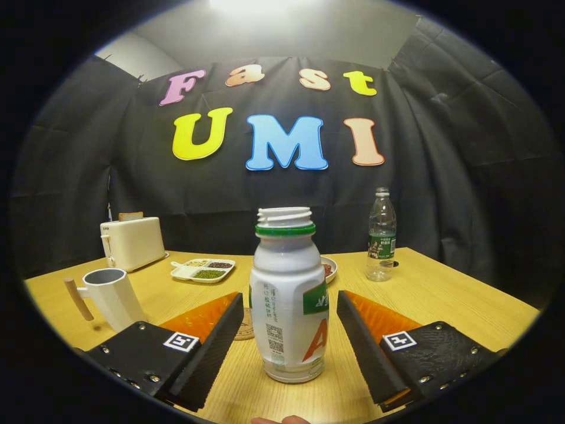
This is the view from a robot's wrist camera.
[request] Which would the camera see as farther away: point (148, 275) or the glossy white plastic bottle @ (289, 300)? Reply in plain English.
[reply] Point (148, 275) is further.
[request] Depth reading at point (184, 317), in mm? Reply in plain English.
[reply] Maybe 94 mm.
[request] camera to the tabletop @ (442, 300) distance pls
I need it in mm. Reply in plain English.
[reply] Looks like 221 mm.
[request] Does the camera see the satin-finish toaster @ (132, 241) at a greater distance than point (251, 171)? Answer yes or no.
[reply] No
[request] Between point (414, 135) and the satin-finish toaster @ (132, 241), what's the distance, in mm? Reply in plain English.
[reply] Around 1243 mm.
